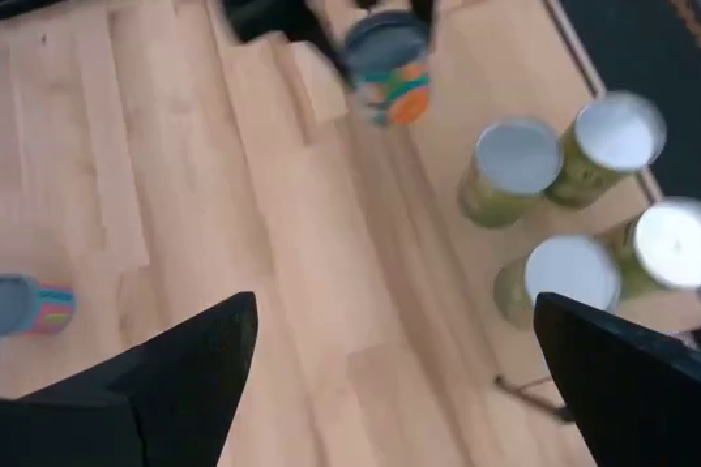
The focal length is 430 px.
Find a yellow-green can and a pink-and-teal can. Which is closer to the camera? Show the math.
Yellow-green can: pixel (671, 245), depth ≈ 31.4 cm
Pink-and-teal can: pixel (21, 304), depth ≈ 43.2 cm
Depths: 31.4 < 43.2
Closer to the camera: yellow-green can
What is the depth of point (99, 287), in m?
0.484
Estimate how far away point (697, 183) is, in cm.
131.3
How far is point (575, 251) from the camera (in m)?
0.316
